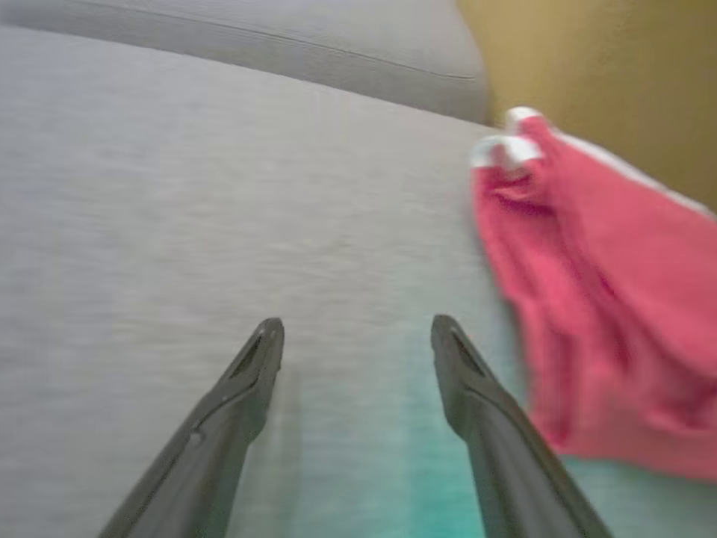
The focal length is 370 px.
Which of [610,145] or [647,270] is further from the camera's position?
[610,145]

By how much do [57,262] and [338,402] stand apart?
0.098 m

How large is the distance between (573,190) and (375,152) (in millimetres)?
102

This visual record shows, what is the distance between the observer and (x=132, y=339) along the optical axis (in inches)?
4.07

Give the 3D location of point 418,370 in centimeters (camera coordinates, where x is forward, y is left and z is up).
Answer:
(12.1, -2.0, -3.4)

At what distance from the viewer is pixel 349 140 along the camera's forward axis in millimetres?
208

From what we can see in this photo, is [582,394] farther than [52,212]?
No

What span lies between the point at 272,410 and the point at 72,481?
4.9cm

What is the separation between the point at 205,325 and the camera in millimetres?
112

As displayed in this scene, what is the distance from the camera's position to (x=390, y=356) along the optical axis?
12.2cm

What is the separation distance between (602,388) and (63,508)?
140 millimetres

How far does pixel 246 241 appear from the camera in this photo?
0.137 m

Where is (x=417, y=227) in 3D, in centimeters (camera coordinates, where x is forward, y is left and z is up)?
(16.9, -2.7, 1.8)

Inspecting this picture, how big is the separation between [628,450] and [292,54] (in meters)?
0.418

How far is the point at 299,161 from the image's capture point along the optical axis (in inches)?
7.08

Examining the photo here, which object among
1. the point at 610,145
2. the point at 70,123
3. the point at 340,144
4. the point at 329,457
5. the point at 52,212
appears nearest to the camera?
the point at 329,457

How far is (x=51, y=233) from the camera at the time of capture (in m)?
0.119

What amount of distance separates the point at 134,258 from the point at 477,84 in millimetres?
450

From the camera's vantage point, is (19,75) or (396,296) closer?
(396,296)

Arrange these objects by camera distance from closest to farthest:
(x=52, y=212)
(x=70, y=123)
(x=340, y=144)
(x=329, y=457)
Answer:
(x=329, y=457), (x=52, y=212), (x=70, y=123), (x=340, y=144)

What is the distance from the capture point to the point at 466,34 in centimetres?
48.6

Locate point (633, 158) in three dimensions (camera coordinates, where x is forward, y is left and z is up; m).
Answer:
(0.400, -0.293, 0.117)

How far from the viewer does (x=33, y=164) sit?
0.137 m
